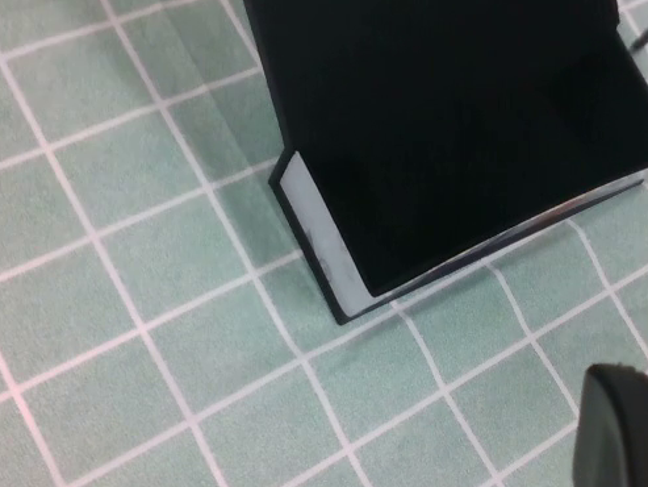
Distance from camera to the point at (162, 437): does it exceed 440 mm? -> no
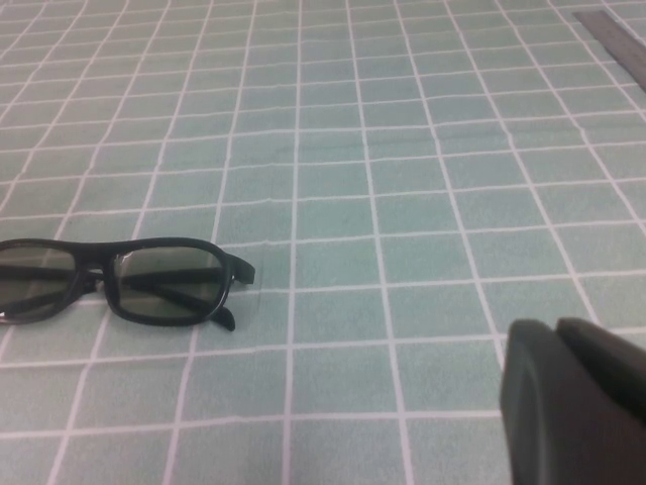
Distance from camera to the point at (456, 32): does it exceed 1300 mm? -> no
